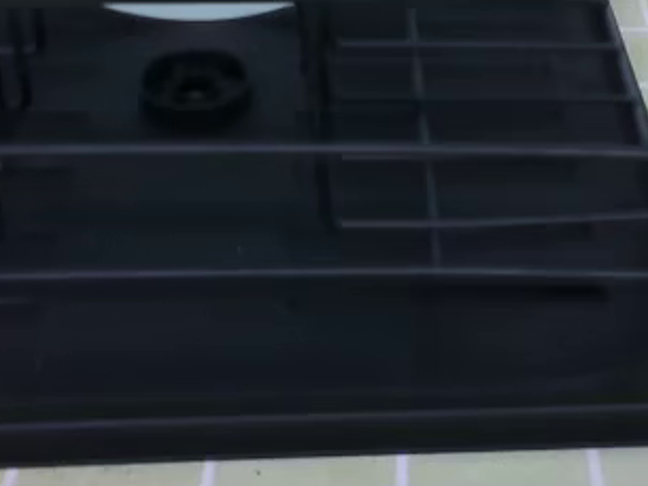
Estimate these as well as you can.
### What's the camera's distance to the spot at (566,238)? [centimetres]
35.4 centimetres from the camera.

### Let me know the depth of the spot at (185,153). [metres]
It's roughly 0.300 metres from the lens.

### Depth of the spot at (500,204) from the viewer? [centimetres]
Roughly 36.9 centimetres.

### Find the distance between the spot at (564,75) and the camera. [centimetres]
Close to 42.0 centimetres.

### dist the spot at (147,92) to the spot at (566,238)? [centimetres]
Around 14.4 centimetres, point to point.

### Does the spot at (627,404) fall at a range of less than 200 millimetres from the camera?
No.

